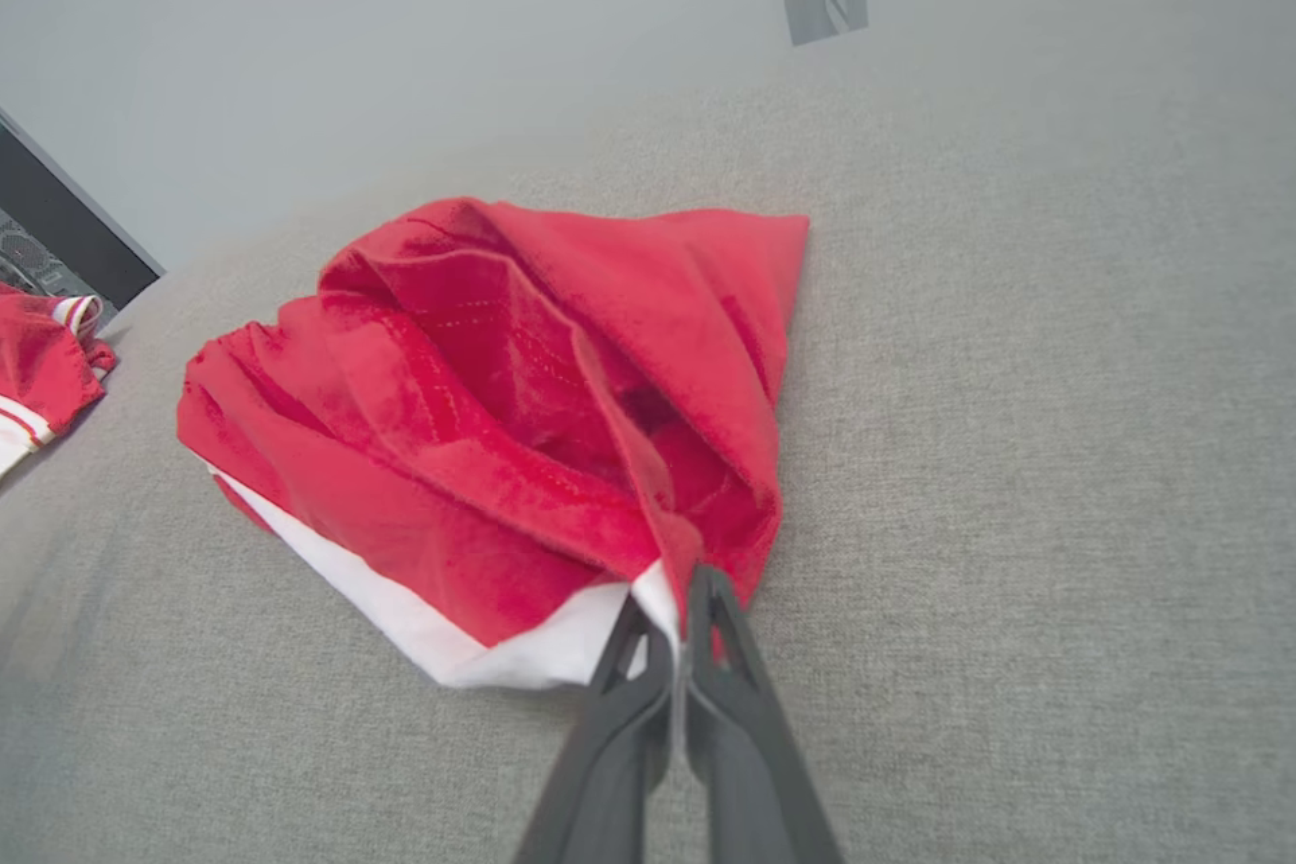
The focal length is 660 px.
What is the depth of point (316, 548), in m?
0.198
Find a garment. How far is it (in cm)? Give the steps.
Position in the image: (487, 428)
Edges: (477, 683), (498, 203)
Apparent span = sqrt((498 - 477)^2 + (683 - 203)^2) = 480 px
Physical span ≈ 11.7 cm
Distance = focal length * physical span / apparent span = 660 * 11.7 / 480 = 16.1 cm
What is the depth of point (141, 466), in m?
0.326
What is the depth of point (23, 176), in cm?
123.0
